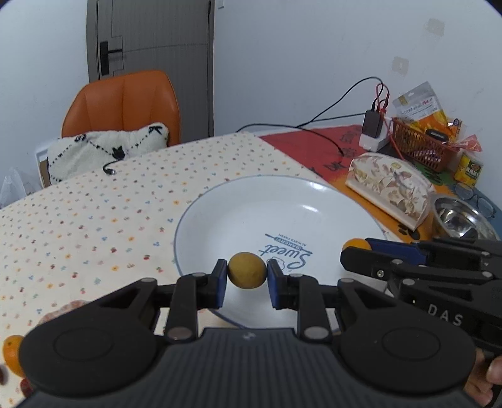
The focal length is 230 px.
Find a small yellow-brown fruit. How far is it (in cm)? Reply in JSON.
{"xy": [246, 270], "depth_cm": 14.0}
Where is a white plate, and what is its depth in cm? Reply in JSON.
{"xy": [238, 216], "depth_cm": 27.1}
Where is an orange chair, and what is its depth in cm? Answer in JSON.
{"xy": [125, 104], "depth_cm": 73.1}
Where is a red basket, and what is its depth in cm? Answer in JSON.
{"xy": [417, 144], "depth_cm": 49.7}
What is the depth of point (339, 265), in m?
0.23
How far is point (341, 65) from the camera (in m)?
0.73
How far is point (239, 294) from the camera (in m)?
0.20
